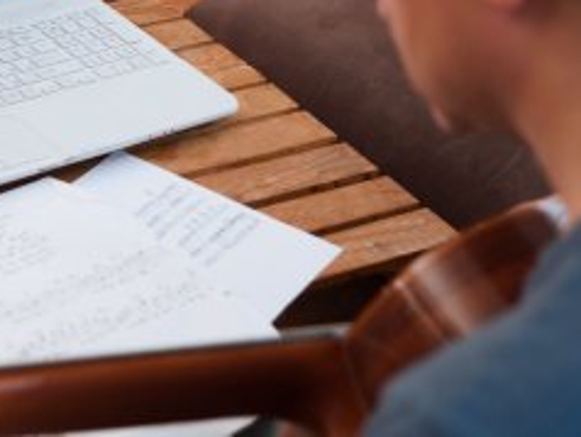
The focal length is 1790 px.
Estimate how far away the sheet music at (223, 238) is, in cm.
124.2
